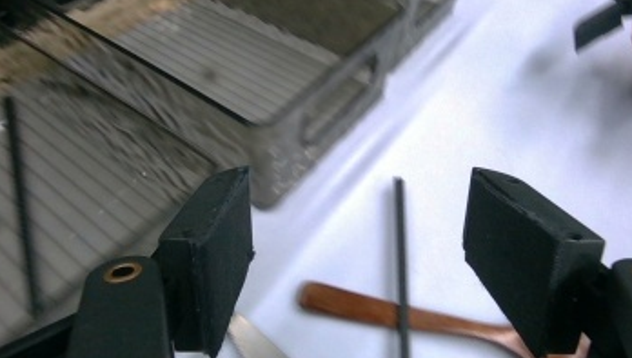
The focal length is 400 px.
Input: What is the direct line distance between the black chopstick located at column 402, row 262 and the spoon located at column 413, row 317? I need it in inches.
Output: 1.3
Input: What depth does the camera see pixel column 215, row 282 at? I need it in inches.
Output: 2.9
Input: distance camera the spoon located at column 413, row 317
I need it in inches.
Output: 8.2
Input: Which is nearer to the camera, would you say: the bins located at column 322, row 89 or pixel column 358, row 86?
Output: bins located at column 322, row 89
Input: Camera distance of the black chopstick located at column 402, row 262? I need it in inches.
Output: 9.2
